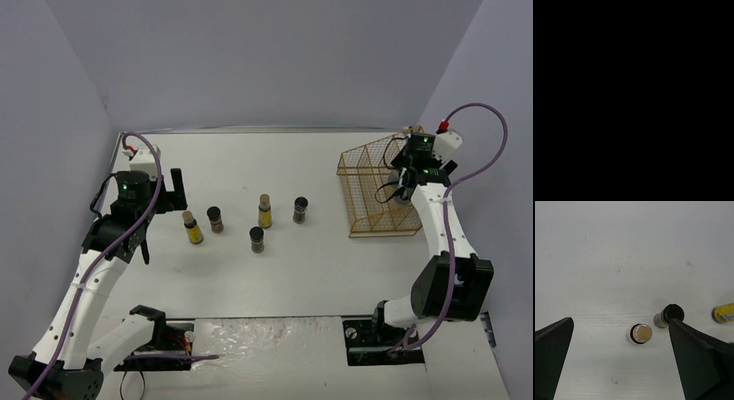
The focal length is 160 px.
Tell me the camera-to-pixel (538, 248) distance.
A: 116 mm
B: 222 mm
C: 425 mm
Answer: C
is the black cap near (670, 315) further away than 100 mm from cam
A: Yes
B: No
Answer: A
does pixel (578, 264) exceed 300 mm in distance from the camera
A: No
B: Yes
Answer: B
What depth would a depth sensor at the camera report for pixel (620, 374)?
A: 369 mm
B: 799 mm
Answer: A
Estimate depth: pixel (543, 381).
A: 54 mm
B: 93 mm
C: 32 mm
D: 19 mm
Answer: B
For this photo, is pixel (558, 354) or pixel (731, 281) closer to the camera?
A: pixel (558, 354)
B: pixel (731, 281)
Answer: A
